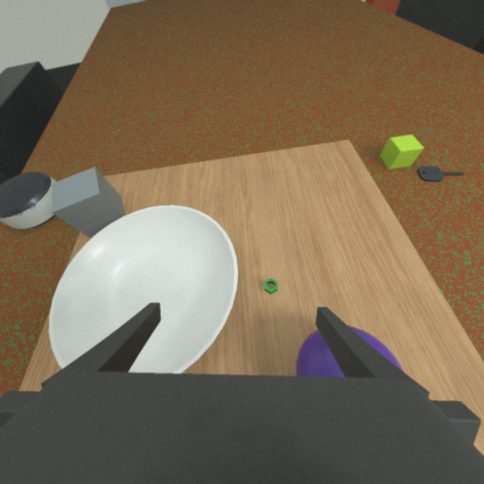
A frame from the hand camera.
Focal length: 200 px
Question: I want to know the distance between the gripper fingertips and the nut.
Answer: 96 mm

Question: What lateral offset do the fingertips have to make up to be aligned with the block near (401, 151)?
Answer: 200 mm to the right

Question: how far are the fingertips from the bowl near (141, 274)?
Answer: 155 mm

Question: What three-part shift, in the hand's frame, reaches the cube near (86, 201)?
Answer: 173 mm to the left, 62 mm up and 127 mm forward

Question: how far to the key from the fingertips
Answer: 314 mm

